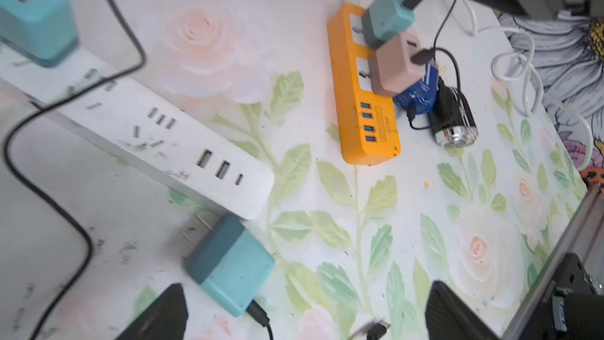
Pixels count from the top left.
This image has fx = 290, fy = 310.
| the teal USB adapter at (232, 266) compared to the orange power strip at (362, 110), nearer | the teal USB adapter |
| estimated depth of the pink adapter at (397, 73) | 10.5in |
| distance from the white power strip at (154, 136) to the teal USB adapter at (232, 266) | 3.7in |
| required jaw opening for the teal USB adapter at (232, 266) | 1.9in |
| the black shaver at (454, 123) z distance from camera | 13.6in |
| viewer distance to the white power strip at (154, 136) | 7.5in |
